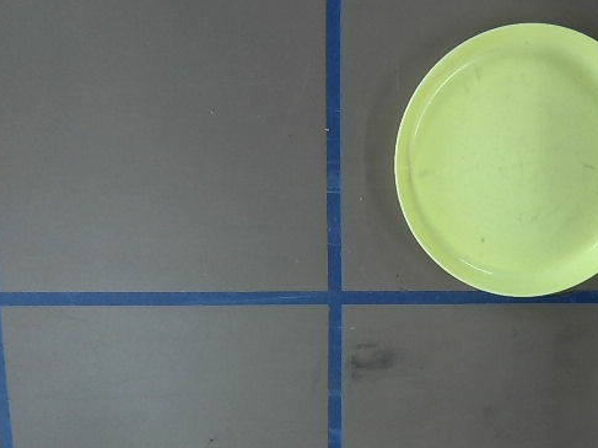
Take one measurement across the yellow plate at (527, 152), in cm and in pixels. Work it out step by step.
Physical span ≈ 18.7 cm
Edges: (527, 23), (527, 295)
Span in the image = 295 − 23 = 272 px
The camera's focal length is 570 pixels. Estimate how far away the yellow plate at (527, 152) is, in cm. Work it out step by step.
Depth = focal length × physical span ÷ span in the image = 570 × 18.7 ÷ 272 = 39.2 cm
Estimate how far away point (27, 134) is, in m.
0.39
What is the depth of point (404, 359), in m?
0.43
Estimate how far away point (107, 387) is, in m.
0.42
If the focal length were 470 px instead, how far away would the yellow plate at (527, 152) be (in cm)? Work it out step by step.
Depth = focal length × physical span ÷ span in the image = 470 × 18.7 ÷ 272 = 32.3 cm
